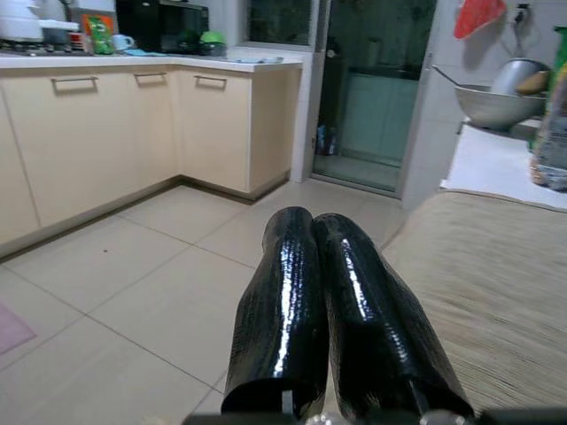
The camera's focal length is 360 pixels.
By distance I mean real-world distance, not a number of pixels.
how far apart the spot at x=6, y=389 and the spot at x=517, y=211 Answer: 1.113 m
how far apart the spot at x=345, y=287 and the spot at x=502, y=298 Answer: 0.177 m
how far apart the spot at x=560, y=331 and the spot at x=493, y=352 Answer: 0.046 m
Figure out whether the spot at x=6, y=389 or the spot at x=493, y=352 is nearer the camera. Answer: the spot at x=493, y=352
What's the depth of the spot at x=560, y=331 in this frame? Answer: 0.178 m
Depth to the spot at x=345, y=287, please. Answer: 0.067 m
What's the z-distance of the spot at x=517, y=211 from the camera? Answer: 0.318 m
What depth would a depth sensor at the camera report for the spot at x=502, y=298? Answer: 0.199 m
